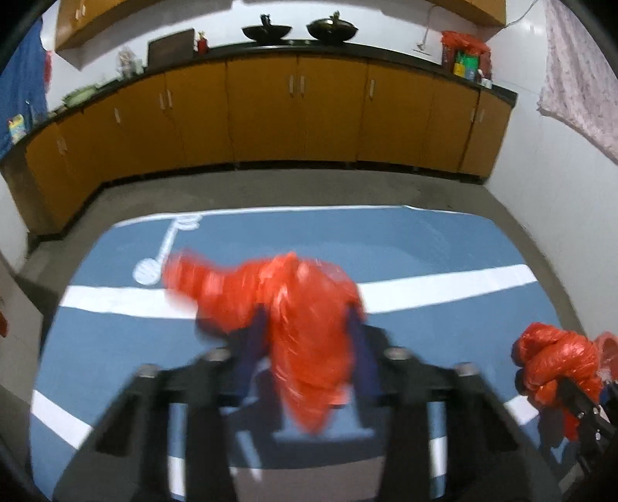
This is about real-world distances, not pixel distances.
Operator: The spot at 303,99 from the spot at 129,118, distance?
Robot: 108.9 cm.
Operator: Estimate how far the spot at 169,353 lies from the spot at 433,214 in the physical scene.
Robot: 31.8 cm.
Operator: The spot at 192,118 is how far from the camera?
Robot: 108.7 cm.
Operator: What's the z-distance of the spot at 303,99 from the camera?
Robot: 108.9 cm.
